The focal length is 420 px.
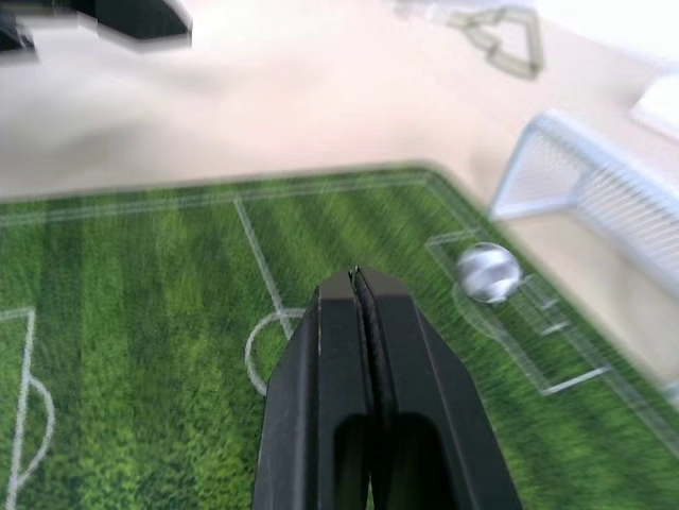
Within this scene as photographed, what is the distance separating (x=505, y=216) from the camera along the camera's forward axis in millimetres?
235

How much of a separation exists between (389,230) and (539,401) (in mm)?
100

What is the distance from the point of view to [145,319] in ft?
0.486

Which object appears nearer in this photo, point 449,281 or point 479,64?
point 449,281

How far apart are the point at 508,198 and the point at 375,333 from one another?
210 millimetres

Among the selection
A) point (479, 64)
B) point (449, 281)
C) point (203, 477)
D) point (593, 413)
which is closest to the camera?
point (203, 477)

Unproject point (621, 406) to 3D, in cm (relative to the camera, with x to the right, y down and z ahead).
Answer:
(10.2, 5.4, 14.7)

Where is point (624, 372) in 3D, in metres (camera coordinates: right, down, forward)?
(0.112, 0.046, 0.159)

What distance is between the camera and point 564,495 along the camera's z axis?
0.122 metres

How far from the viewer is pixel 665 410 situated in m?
0.149

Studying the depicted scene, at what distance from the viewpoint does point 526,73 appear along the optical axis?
0.433 meters

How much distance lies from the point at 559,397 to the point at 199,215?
163 mm

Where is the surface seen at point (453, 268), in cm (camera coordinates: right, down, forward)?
(5.5, 0.7, 19.4)

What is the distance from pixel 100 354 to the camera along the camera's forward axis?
13.4 cm

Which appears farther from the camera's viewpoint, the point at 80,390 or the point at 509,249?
the point at 509,249

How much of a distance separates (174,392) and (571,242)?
206 mm

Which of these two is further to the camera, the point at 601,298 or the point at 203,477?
the point at 601,298

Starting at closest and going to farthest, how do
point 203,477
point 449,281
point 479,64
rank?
1. point 203,477
2. point 449,281
3. point 479,64

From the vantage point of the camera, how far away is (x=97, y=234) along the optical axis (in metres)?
0.174

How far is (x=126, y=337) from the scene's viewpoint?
14.1 cm

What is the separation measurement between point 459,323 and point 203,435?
0.104 metres

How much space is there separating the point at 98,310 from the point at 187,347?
36mm

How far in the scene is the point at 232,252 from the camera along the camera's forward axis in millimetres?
179
